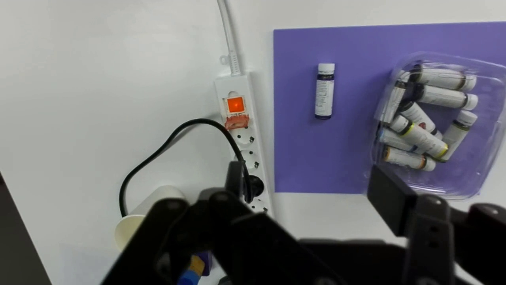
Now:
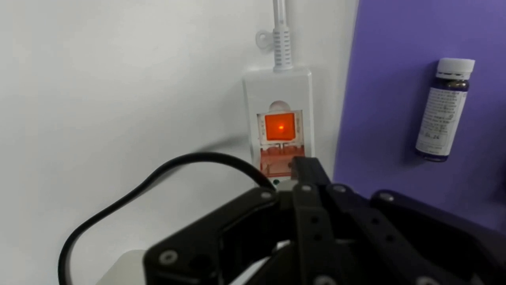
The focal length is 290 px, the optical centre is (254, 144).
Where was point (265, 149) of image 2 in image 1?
[229, 117]
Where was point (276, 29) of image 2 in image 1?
[229, 54]
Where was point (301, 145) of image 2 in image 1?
[247, 114]
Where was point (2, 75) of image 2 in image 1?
[89, 85]
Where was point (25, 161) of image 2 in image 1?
[101, 133]
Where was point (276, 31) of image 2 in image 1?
[229, 55]
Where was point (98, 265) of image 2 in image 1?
[143, 195]
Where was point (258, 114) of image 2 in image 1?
[223, 99]
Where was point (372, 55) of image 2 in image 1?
[284, 63]
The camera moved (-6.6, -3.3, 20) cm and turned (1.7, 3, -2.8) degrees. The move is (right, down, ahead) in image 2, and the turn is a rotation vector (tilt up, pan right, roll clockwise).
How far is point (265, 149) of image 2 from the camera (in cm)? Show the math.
In image 1: (229, 117)
Lens distortion: small
Without the rotation = (229, 117) rotated by (-1.7, -3, 2.8) degrees = (215, 124)
Shift in x = 215 - 265 = -50 px
Pixels from centre = 215 - 254 = -39 px
Depth = (focal length * move right - pixels from centre * move ahead) / shift = (290 * (-6.6) - (-39) * 20) / (-50) = (-1914 - (-780)) / (-50) = -1134 / (-50) = 22.7 cm
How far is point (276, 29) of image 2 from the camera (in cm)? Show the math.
In image 1: (229, 54)
Lens distortion: small
Without the rotation = (229, 54) rotated by (-1.7, -3, 2.8) degrees = (218, 61)
Shift in x = 218 - 276 = -58 px
Pixels from centre = 218 - 254 = -36 px
Depth = (focal length * move right - pixels from centre * move ahead) / shift = (290 * (-6.6) - (-36) * 20) / (-58) = (-1914 - (-720)) / (-58) = -1194 / (-58) = 20.6 cm
